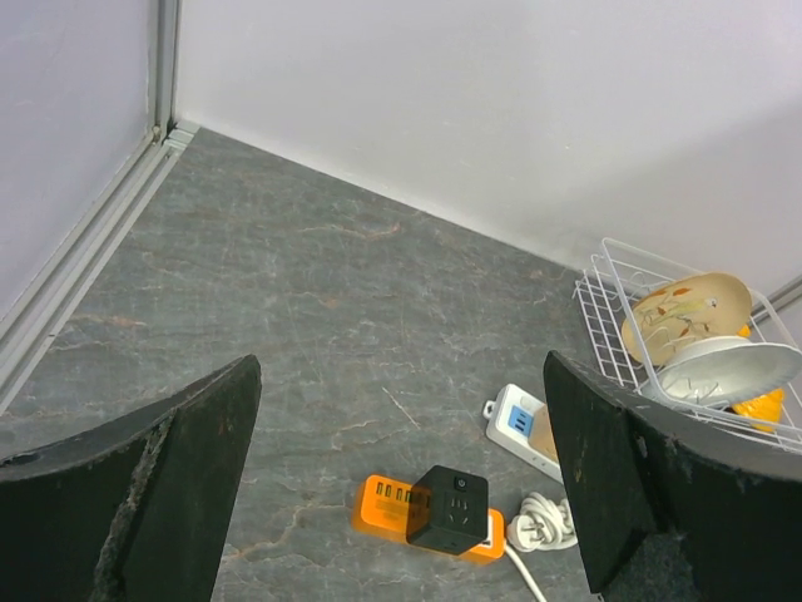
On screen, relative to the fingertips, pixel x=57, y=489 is lower.
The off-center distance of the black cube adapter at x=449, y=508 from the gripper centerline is 4 centimeters right.
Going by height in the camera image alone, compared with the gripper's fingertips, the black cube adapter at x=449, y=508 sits lower.
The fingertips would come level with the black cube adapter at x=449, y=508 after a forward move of 6 centimeters.
